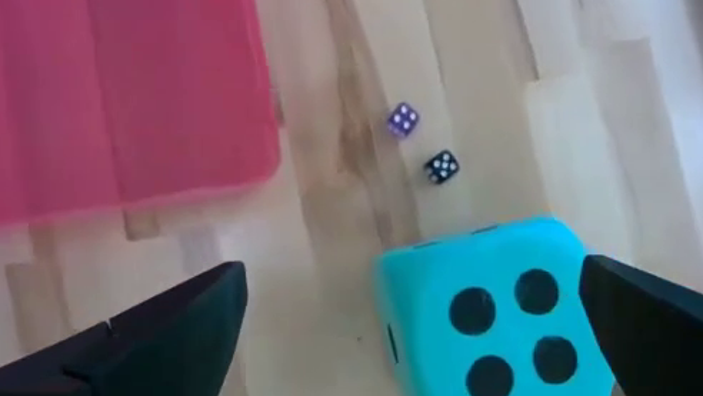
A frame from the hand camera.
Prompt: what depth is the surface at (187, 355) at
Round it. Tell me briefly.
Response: From where the picture was taken, the surface at (187, 355) is about 8 cm away.

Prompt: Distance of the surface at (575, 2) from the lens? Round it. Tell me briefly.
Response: The estimated depth of the surface at (575, 2) from the camera is 27 cm.

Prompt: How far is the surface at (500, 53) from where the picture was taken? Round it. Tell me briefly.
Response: The surface at (500, 53) sits 26 cm from the camera.

